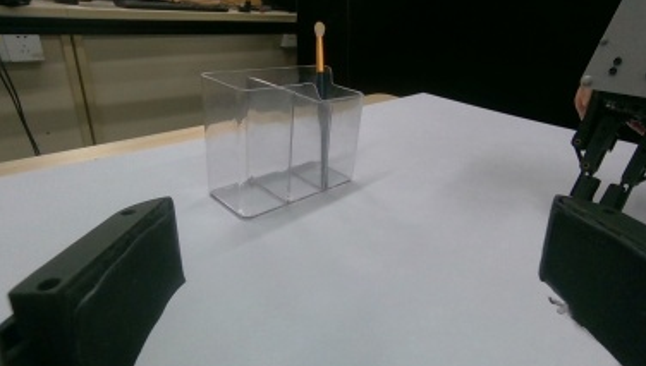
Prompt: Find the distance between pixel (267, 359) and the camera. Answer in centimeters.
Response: 17.8 cm

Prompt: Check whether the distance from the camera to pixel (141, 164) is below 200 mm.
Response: No

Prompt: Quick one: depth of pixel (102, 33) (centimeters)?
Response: 94.2 cm

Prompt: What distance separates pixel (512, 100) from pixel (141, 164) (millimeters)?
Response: 1240 mm

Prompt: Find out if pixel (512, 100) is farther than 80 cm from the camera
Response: Yes

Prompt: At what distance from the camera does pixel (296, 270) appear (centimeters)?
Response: 23.9 cm

